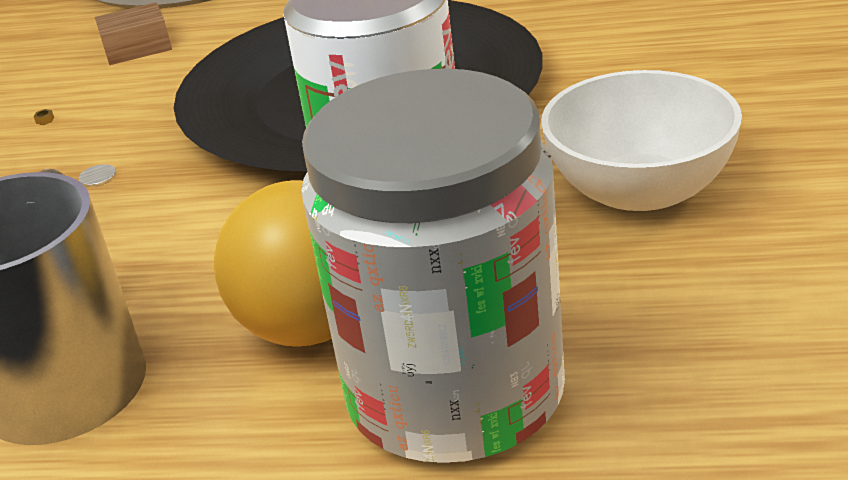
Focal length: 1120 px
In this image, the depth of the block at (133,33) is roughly 0.71 metres.
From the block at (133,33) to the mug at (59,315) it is 0.34 metres.
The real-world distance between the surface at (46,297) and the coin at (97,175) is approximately 0.21 metres.
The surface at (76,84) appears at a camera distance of 0.70 metres.
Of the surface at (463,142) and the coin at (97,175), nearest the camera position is the surface at (463,142).
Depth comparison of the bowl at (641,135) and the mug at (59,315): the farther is the bowl.
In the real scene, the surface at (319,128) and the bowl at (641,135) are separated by 0.23 metres, point to point.
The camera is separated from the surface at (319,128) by 0.36 metres.
